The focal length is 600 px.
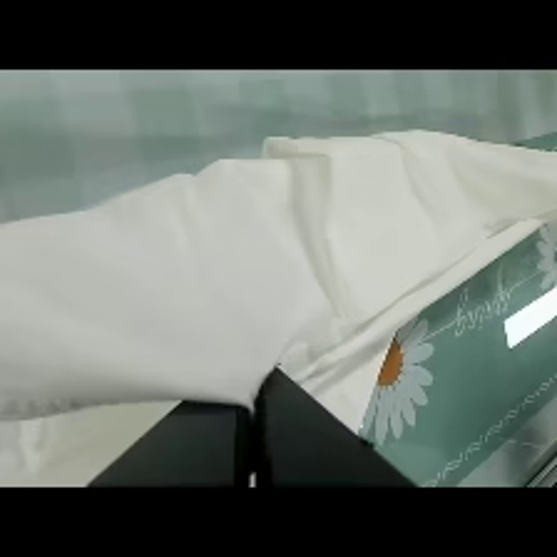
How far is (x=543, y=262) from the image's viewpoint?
0.62m

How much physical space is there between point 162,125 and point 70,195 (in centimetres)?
6.9

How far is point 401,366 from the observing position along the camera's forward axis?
0.47 metres

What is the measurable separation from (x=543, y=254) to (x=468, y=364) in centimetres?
17.6

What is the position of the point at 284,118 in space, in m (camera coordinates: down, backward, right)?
(-0.112, -0.393, 0.017)

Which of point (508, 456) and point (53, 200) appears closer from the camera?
point (53, 200)

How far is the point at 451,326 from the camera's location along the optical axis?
512mm

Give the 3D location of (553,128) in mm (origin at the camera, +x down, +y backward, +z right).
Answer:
(-171, -640, 315)

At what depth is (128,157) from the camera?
1.052 ft

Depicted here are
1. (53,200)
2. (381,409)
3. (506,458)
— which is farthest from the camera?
(506,458)

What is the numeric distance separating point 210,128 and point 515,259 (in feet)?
1.21

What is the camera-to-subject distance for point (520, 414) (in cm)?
58.1

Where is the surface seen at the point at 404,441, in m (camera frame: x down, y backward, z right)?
(0.120, -0.467, 0.113)

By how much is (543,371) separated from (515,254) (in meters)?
0.13

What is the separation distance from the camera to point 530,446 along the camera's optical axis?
1.937 feet

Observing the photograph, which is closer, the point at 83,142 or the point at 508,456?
the point at 83,142

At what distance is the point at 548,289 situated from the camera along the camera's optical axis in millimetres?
627

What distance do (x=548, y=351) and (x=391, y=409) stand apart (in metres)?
0.26

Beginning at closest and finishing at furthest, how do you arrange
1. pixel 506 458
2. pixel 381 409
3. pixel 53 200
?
pixel 53 200, pixel 381 409, pixel 506 458

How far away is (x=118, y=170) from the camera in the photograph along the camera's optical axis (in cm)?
31.7

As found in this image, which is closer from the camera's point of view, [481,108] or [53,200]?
[53,200]

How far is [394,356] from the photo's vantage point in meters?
0.46

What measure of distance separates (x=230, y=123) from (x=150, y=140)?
0.191 ft
